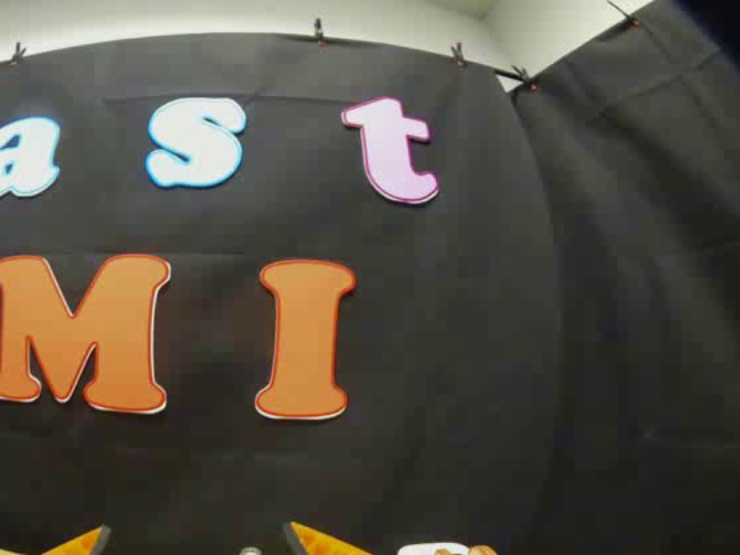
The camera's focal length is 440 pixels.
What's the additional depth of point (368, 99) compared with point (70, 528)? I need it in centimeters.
Approx. 35.4 centimeters.
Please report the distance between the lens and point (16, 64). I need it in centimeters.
Approx. 69.8 centimeters.
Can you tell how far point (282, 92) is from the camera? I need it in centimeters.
Approx. 83.2 centimeters.
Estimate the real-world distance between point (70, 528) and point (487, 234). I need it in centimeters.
Approx. 106.2 centimeters.
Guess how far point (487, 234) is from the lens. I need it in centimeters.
Approx. 88.1 centimeters.
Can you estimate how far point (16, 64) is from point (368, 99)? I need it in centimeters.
Approx. 86.1 centimeters.
